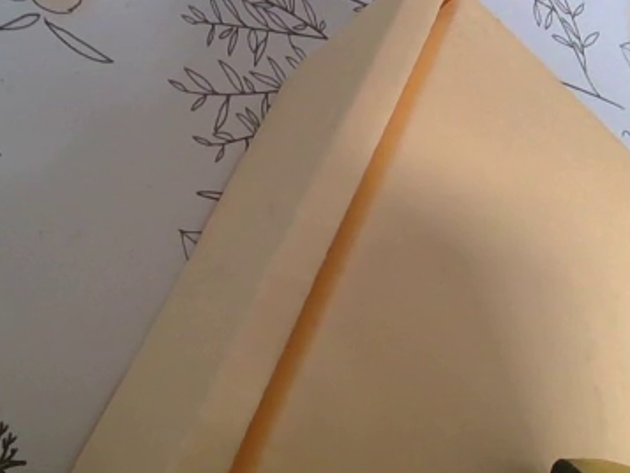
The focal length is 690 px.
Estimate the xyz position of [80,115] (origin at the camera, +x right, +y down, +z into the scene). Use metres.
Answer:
(-0.038, -0.019, 0.108)

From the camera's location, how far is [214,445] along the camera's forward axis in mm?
74

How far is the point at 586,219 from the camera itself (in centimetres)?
10.9

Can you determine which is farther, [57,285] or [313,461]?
[57,285]

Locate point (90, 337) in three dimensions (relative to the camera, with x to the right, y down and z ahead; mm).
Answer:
(-35, 16, 104)

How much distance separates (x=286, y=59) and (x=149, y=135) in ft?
0.109

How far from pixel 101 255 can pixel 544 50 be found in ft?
0.407

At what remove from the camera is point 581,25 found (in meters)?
0.186

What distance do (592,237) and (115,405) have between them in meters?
0.077

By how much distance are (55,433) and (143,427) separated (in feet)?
0.073

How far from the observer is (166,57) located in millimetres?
118

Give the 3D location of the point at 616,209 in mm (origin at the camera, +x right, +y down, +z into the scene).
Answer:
(48, -4, 113)

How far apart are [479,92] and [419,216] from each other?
2.2 cm

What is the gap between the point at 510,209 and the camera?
10.1 cm

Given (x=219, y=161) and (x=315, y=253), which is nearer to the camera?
(x=315, y=253)

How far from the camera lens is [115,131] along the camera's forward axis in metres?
0.111

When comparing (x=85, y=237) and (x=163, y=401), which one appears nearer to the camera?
(x=163, y=401)

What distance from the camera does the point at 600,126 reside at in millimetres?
114

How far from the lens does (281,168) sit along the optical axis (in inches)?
3.93

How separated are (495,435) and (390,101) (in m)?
0.047

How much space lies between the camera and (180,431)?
7.5 centimetres
